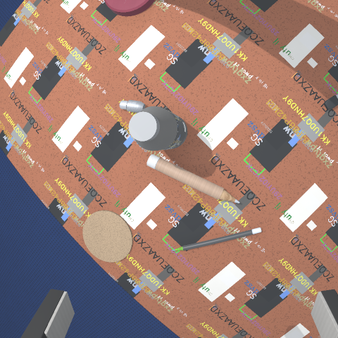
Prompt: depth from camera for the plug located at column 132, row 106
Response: That's 41.7 centimetres.

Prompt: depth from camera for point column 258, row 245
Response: That's 41.5 centimetres.

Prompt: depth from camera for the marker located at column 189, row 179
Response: That's 40.8 centimetres.

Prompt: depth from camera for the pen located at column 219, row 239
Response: That's 41.9 centimetres.

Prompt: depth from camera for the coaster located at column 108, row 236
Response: That's 45.9 centimetres.

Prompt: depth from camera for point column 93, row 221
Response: That's 46.2 centimetres.

